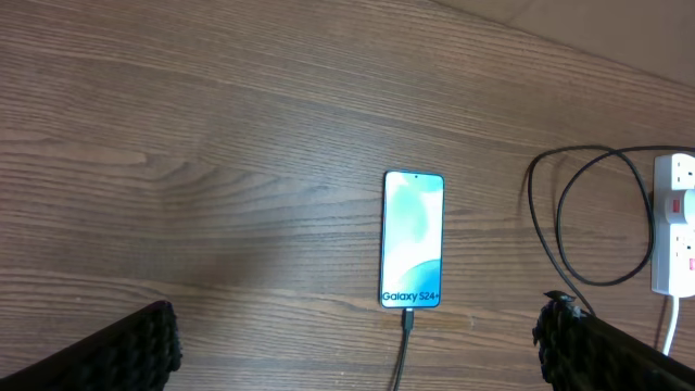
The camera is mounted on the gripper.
In order to align with the phone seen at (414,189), should the arm translate left or right?
Answer: Right
